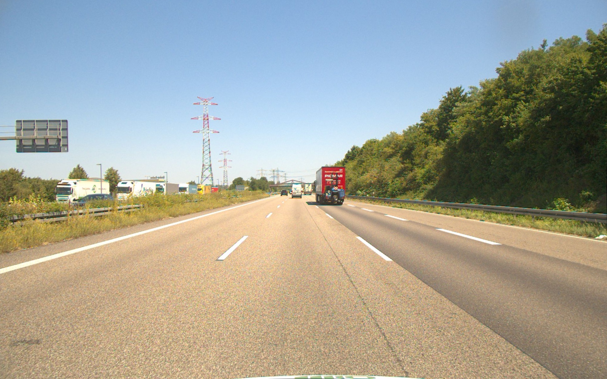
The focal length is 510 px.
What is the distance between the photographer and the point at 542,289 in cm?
792

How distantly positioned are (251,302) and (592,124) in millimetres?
25785

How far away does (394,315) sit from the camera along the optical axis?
6.34m

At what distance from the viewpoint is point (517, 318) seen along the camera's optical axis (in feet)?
20.0

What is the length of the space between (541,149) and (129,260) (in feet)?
93.1

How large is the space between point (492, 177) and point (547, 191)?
28.5ft

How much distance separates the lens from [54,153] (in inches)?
1942

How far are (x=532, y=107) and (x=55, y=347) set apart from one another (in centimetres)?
2993

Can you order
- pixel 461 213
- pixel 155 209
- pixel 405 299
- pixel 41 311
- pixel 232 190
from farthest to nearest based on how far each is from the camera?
1. pixel 232 190
2. pixel 461 213
3. pixel 155 209
4. pixel 405 299
5. pixel 41 311

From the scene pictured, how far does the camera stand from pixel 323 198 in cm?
5455

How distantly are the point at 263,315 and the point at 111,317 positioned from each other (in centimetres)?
183

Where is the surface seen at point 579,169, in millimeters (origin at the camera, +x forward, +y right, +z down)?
(26738, 14525, -997)

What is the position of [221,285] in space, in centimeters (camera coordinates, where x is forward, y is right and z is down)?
(818, -131, 146)

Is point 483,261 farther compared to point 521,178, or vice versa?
point 521,178

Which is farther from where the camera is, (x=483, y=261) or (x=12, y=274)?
(x=483, y=261)

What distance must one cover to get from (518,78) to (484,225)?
814 inches

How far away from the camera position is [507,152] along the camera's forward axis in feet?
122

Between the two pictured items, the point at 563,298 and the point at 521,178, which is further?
the point at 521,178

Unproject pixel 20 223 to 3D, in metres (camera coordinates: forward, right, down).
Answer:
(15.08, -8.32, 0.95)

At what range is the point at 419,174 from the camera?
56.2m

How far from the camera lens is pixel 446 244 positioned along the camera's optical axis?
1464 cm

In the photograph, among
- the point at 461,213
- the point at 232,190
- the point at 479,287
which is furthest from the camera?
the point at 232,190

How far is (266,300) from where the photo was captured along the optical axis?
7139 mm
